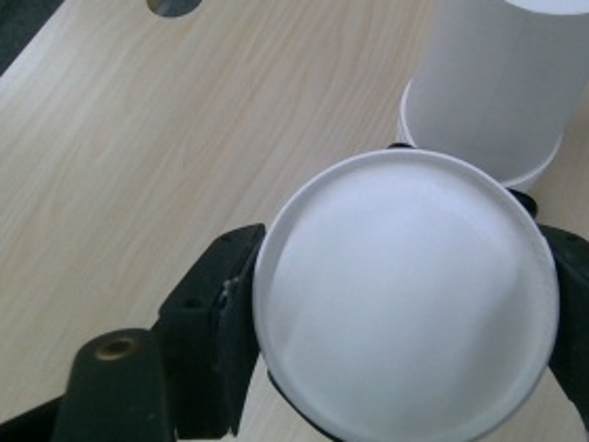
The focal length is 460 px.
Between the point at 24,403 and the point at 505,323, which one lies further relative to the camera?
the point at 24,403

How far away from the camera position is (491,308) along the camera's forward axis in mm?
79

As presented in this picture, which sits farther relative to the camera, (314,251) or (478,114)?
(478,114)

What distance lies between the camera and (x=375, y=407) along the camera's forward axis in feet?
0.26

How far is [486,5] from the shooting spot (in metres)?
0.12

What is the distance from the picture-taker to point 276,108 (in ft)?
1.14

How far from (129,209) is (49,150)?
0.08 metres

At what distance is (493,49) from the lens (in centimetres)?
13.2

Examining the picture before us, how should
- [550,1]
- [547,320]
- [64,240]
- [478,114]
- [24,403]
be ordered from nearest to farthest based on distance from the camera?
1. [547,320]
2. [550,1]
3. [478,114]
4. [24,403]
5. [64,240]

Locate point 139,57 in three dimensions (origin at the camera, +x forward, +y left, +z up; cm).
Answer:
(38.1, 12.1, 12.9)

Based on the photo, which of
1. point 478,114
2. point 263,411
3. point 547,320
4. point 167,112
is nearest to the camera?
point 547,320

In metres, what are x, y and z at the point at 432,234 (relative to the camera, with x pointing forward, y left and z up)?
(0.083, -0.026, -0.003)

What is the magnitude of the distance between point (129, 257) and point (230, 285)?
0.863 feet

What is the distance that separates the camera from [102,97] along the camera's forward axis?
0.37 metres

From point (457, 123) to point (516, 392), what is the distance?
4.60 inches

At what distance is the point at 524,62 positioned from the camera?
13.1cm

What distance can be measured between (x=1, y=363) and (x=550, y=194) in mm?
375

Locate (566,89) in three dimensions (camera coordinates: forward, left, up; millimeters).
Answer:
(141, -90, 44)

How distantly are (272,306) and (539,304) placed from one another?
49mm

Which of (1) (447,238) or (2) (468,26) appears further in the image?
(2) (468,26)

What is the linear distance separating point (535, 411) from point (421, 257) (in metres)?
0.23

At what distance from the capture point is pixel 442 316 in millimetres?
81

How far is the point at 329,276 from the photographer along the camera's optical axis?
3.37 inches
